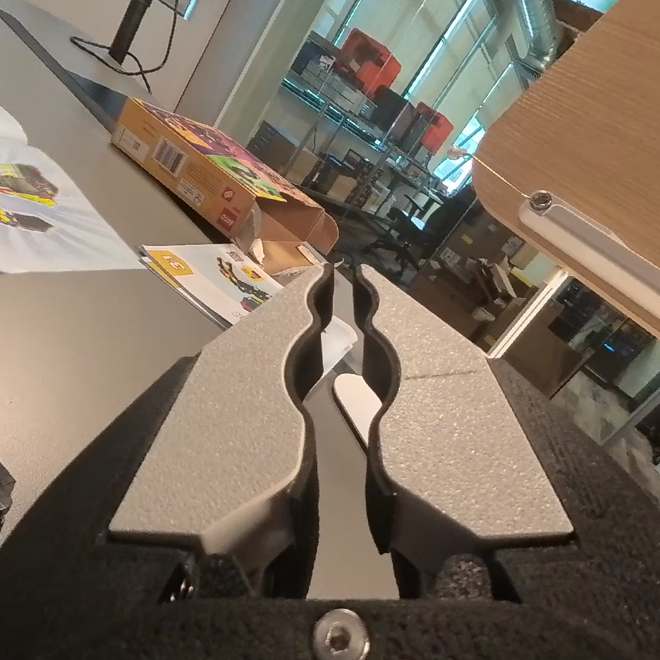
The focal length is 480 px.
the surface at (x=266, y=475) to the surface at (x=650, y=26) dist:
14.2 inches.
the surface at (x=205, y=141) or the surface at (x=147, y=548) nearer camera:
The surface at (x=147, y=548).
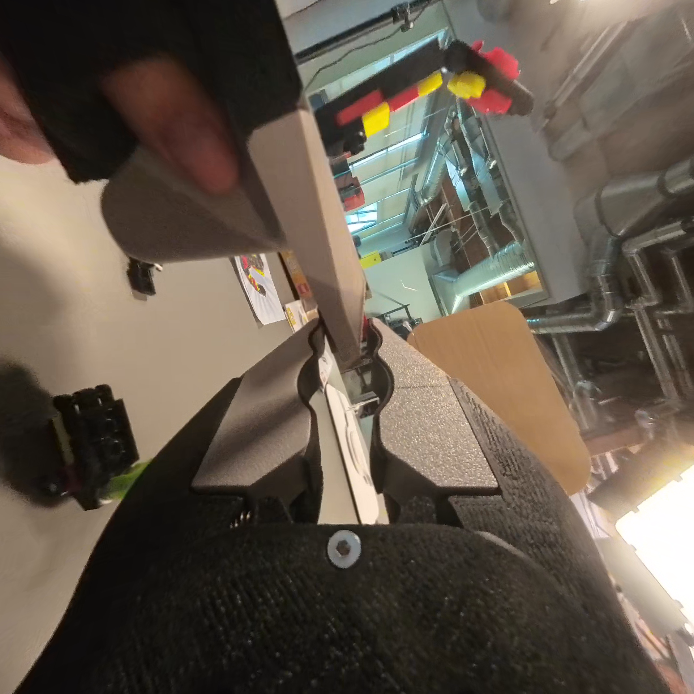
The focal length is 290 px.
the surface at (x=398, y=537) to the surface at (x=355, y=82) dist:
188.2 inches.
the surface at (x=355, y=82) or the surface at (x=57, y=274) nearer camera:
The surface at (x=57, y=274).
